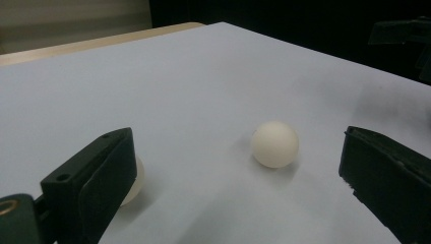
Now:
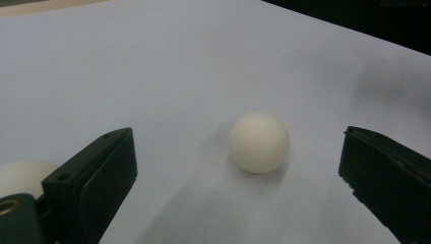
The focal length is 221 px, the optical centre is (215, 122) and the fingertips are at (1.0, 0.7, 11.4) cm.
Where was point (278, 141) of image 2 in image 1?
[290, 141]
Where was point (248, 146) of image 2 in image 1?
[267, 145]
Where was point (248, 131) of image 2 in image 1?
[267, 133]
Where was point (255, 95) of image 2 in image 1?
[270, 112]
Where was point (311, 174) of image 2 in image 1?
[317, 172]
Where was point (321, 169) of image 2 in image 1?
[326, 168]
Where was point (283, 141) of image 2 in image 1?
[294, 143]
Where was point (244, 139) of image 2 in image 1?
[264, 140]
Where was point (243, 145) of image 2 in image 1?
[263, 144]
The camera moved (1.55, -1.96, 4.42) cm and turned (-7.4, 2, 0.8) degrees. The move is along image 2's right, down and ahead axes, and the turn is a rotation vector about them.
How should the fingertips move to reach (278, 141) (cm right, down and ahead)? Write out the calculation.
In image 1: (290, 141)
Lens distortion: small
With the camera's turn undone = (290, 141) rotated by (7.4, -2, -0.8) degrees = (281, 111)
Shift in y = 111 - 141 = -30 px
Pixels from centre = 111 - 122 = -11 px
Depth = (focal length * move down - pixels from centre * move ahead) / shift = (221 * (-1.96) - (-11) * 4.42) / (-30) = (-433.16 - (-48.62)) / (-30) = -384.54 / (-30) = 12.8 cm
Right of the camera = (x - centre x) * depth / focal length = (278 - 215) * 12.8 / 221 = 3.6 cm
Down from the camera = (y - centre y) * depth / focal length = (141 - 122) * 12.8 / 221 = 1.1 cm
Offset = (right, down, depth) - fingertips = (3.6, 1.1, 12.8) - (1.0, 0.7, 11.4) = (2.6, 0.4, 1.4) cm
Between the fingers? maybe
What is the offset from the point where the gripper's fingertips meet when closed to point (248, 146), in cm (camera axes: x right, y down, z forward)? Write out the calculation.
In image 1: (267, 145)
Lens distortion: small
With the camera's turn undone = (267, 145) rotated by (7.4, -2, -0.8) degrees = (259, 116)
Shift in y = 116 - 146 = -30 px
Pixels from centre = 116 - 122 = -6 px
Depth = (focal length * move down - pixels from centre * move ahead) / shift = (221 * (-1.96) - (-6) * 4.42) / (-30) = (-433.16 - (-26.52)) / (-30) = -406.64 / (-30) = 13.6 cm
Right of the camera = (x - centre x) * depth / focal length = (248 - 215) * 13.6 / 221 = 2.0 cm
Down from the camera = (y - centre y) * depth / focal length = (146 - 122) * 13.6 / 221 = 1.5 cm
Offset = (right, down, depth) - fingertips = (2.0, 1.5, 13.6) - (1.0, 0.7, 11.4) = (1.0, 0.8, 2.2) cm
Between the fingers? no
